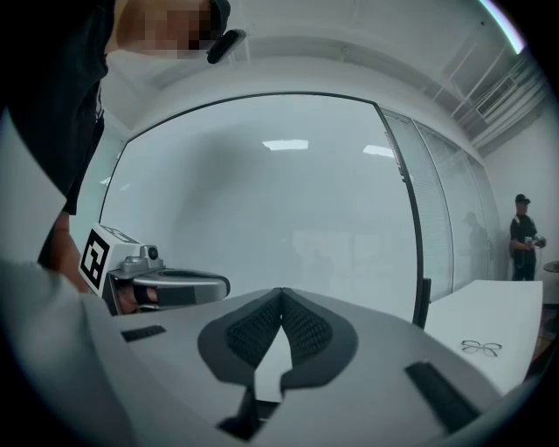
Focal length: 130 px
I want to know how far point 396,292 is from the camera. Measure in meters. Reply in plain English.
Looking through the camera, point 396,292 is about 0.266 meters away.
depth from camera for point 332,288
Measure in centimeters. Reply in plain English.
Point 332,288 sits 28.5 centimeters from the camera.
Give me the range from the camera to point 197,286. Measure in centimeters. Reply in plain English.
The distance between the lens and point 197,286 is 11.3 centimeters.
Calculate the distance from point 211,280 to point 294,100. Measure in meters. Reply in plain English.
A string stretched from point 211,280 to point 294,100 would measure 0.721 meters.
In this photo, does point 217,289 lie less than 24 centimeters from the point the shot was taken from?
yes
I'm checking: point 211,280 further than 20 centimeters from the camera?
no
